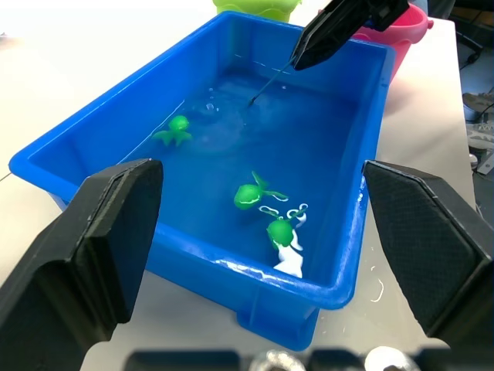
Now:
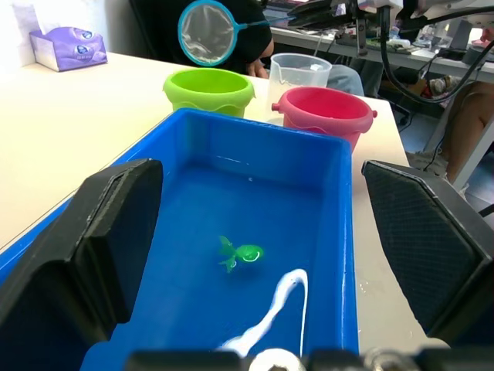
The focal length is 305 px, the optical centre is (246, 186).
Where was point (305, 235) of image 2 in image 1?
[336, 139]
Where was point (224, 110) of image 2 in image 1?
[268, 14]
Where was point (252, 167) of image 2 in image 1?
[291, 76]
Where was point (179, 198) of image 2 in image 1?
[219, 99]
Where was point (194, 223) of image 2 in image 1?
[231, 121]
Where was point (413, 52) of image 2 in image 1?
out of view
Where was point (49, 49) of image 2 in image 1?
out of view
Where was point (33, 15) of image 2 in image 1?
out of view
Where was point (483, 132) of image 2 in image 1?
out of view
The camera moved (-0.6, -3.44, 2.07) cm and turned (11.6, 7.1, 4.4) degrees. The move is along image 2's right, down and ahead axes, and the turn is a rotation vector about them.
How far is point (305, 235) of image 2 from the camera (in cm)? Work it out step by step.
In image 1: (336, 139)
Lens distortion: small
Without the rotation = (336, 139) rotated by (-11.6, -7.1, -4.4) degrees = (294, 197)
Parallax in y = 197 - 235 = -38 px
Pixels from centre = 197 - 186 = 11 px
Depth = (focal length * move down - pixels from centre * move ahead) / parallax = (305 * (-3.44) - 11 * 2.07) / (-38) = (-1049.2 - 22.77) / (-38) = -1071.97 / (-38) = 28.2 cm
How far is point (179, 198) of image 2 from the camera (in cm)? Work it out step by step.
In image 1: (219, 99)
Lens distortion: small
Without the rotation = (219, 99) rotated by (-11.6, -7.1, -4.4) degrees = (178, 166)
Parallax in y = 166 - 198 = -32 px
Pixels from centre = 166 - 186 = -20 px
Depth = (focal length * move down - pixels from centre * move ahead) / parallax = (305 * (-3.44) - (-20) * 2.07) / (-32) = (-1049.2 - (-41.4)) / (-32) = -1007.8 / (-32) = 31.5 cm
